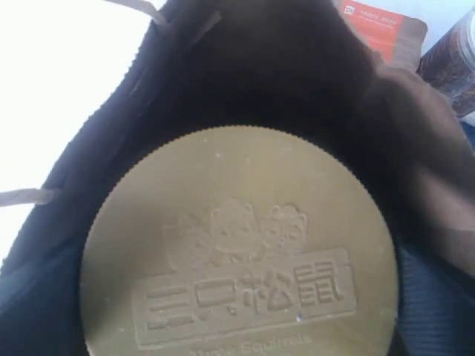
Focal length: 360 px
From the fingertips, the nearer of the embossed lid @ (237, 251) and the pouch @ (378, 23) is the embossed lid.
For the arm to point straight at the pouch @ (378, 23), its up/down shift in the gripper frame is 2.8 inches up.
